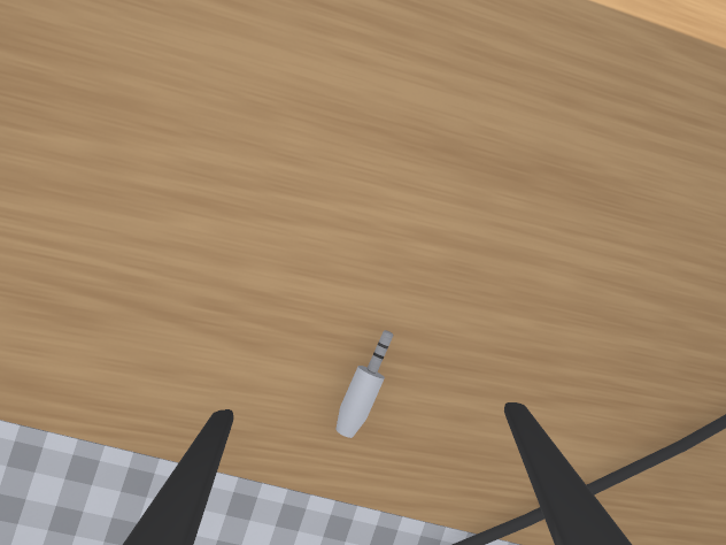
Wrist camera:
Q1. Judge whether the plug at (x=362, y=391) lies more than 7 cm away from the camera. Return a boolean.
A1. true

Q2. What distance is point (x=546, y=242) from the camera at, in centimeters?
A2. 15.8 cm

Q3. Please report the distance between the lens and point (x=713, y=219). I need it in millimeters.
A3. 168 mm

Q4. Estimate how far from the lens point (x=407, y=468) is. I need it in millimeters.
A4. 155 mm

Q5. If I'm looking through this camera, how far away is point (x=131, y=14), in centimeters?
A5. 13.2 cm

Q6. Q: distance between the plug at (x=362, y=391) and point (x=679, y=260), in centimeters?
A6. 12.5 cm

